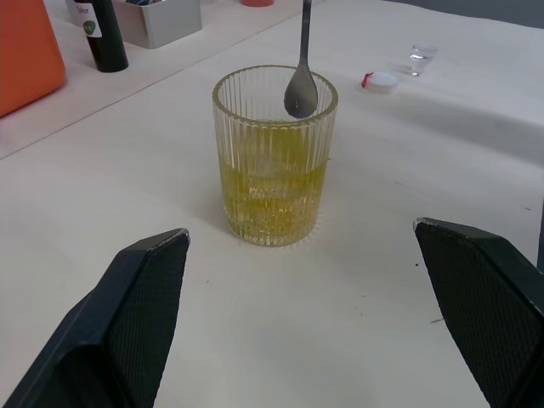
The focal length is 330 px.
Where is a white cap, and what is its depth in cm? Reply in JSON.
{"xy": [382, 82], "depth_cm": 37.0}
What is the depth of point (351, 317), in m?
0.190
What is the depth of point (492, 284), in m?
0.067
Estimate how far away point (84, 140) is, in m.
0.305
